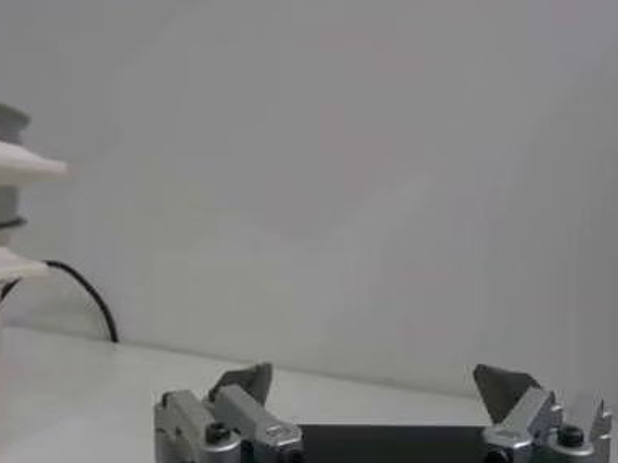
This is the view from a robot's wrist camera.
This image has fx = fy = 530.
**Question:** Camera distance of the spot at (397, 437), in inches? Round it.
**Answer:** Approximately 6 inches.

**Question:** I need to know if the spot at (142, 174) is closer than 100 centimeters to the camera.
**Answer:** yes

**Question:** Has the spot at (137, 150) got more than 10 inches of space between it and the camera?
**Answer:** yes

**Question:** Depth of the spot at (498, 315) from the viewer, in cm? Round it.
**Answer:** Its depth is about 54 centimeters.

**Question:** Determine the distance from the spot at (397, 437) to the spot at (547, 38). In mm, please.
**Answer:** It's about 486 millimeters.

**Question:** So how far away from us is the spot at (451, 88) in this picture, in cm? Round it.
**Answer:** It's 54 centimeters away.

